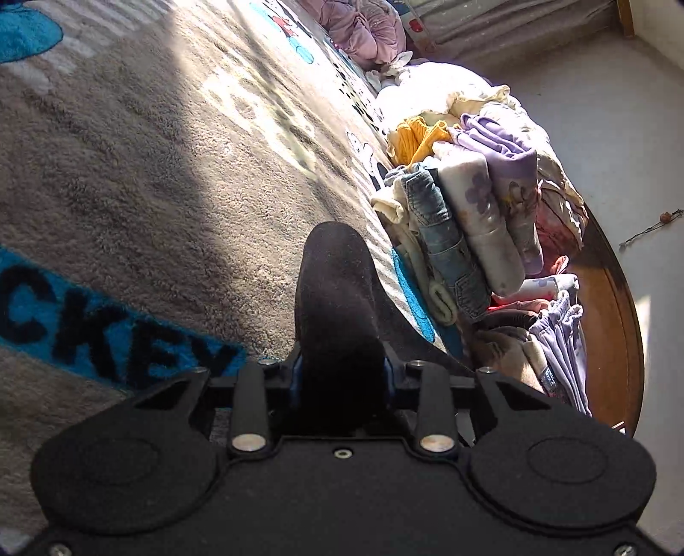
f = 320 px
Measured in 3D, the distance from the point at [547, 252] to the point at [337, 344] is 80.8 cm.
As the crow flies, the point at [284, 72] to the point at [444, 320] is 40.9 cm.
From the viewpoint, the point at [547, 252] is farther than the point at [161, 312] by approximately 59.9 cm.
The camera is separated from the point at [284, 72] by 36.1 cm.
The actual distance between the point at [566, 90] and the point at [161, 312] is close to 203.7 cm.
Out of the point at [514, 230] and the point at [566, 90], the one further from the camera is the point at [566, 90].
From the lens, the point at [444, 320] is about 43.3 cm away.
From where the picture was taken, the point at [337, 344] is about 12.4 cm away.
